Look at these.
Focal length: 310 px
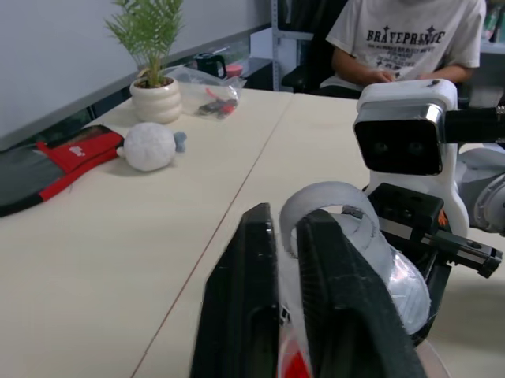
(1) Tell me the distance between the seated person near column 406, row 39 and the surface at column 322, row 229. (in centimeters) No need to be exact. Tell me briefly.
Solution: About 128 centimetres apart.
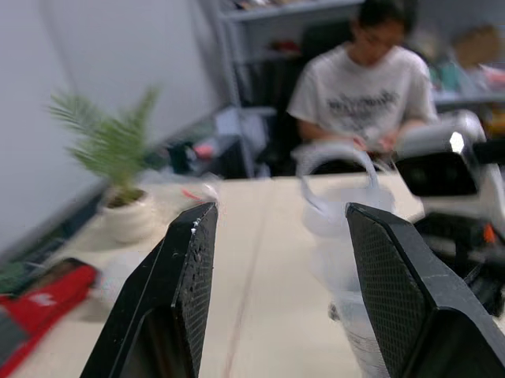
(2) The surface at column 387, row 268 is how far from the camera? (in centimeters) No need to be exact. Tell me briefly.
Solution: About 7 centimetres from the camera.
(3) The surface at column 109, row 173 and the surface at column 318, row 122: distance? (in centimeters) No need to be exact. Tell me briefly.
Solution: Close to 92 centimetres.
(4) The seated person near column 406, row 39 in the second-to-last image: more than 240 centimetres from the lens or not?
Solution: No
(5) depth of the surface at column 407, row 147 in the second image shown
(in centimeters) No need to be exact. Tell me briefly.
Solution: About 19 centimetres from the camera.
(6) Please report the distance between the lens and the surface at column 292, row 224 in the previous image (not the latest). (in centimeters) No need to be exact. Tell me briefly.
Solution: Roughly 10 centimetres from the viewpoint.
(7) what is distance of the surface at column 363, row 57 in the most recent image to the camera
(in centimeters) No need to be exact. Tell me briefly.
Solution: About 110 centimetres.
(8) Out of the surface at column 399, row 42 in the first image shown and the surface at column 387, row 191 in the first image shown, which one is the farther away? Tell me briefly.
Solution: It's the surface at column 399, row 42 in the first image shown.
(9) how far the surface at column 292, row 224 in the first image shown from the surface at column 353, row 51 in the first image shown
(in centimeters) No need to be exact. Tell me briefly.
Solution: Best guess: 131 centimetres.
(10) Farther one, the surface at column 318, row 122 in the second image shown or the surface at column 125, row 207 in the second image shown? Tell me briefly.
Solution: the surface at column 318, row 122 in the second image shown
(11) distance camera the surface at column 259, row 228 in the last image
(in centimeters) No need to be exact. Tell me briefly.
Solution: 57 centimetres from the camera.
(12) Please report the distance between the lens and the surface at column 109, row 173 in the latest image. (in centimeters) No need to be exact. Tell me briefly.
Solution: Somewhere near 53 centimetres.
